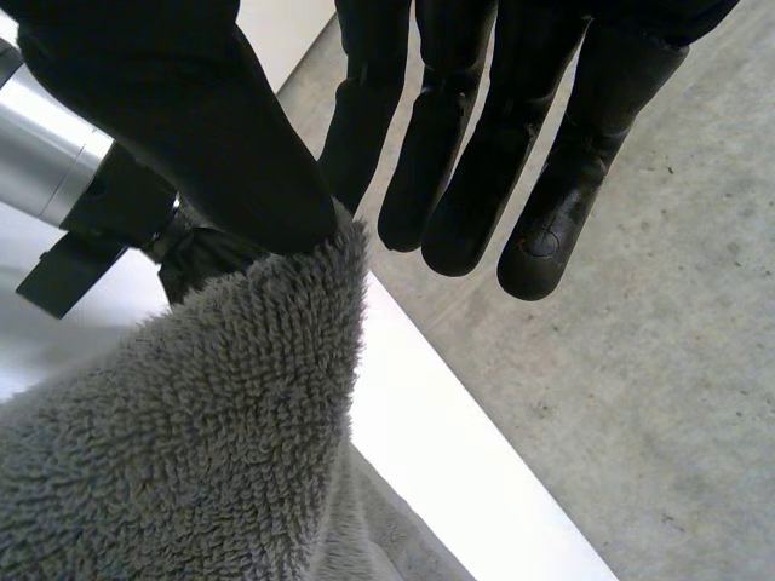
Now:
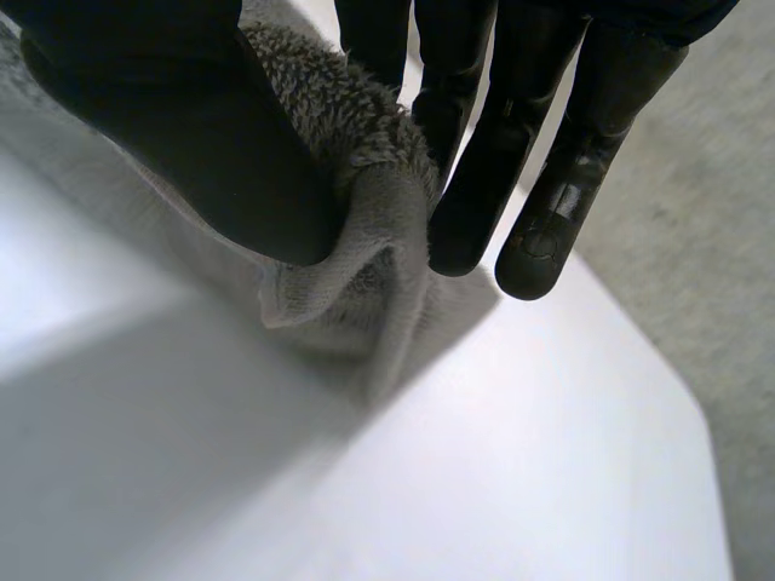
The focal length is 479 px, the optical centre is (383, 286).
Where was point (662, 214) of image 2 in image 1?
[671, 520]
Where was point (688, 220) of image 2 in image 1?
[695, 529]
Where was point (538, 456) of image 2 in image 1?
out of view
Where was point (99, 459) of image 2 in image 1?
out of view
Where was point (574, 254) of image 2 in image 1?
[591, 549]
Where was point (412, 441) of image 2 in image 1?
out of view
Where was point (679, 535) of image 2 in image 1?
out of view
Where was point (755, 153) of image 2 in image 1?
[743, 475]
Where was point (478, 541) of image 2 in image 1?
out of view
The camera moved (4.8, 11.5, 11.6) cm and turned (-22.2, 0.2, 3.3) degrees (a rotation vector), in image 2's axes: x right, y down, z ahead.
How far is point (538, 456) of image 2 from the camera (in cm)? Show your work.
Same point in image 1: out of view, so can't triangulate
Depth by eye ≈ 29.5 cm
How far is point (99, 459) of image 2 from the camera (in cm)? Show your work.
Same point in image 1: out of view, so can't triangulate
Depth by eye ≈ 14.6 cm
